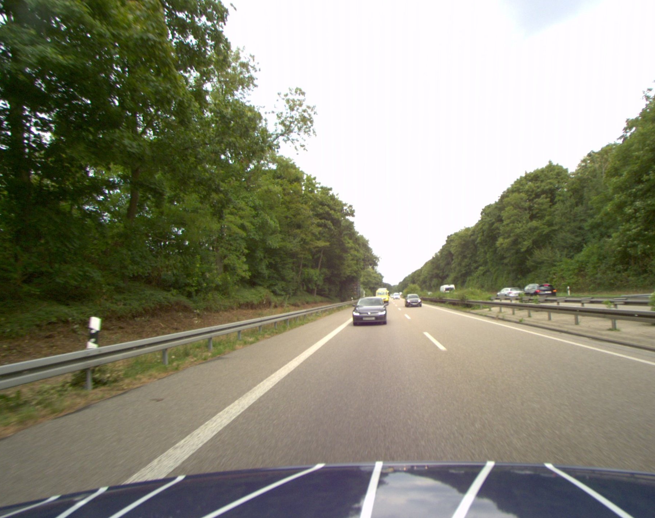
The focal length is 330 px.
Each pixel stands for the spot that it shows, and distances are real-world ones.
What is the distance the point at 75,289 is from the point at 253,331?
20.1ft

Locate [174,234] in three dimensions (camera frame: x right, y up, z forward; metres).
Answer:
(-6.84, 1.02, 16.86)

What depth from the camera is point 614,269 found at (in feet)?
97.2

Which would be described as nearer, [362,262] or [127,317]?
[127,317]

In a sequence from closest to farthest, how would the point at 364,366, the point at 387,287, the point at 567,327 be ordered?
the point at 364,366, the point at 567,327, the point at 387,287

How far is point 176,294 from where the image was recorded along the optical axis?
1660 cm

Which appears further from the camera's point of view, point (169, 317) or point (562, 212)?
point (562, 212)

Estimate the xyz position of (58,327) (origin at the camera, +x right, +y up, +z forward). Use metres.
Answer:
(-7.36, -1.98, 10.40)

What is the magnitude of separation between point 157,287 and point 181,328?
12.1 ft

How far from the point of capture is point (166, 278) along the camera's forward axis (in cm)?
1534

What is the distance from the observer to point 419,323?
54.6 ft

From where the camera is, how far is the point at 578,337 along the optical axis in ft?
29.9

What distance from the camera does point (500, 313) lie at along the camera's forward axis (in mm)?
18351

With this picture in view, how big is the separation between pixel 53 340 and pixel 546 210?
187ft

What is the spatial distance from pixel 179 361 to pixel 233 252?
1732 centimetres

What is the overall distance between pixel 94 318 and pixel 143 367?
4.50m

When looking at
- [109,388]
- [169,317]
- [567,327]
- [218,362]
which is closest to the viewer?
[109,388]

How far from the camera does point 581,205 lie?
41717 millimetres

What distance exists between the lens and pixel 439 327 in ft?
47.1

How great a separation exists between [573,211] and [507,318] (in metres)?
40.2

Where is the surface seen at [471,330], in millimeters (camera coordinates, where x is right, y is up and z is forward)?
(6005, -2929, 12671)

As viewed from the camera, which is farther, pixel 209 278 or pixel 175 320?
pixel 209 278

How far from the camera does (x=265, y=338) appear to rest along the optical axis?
44.3 feet
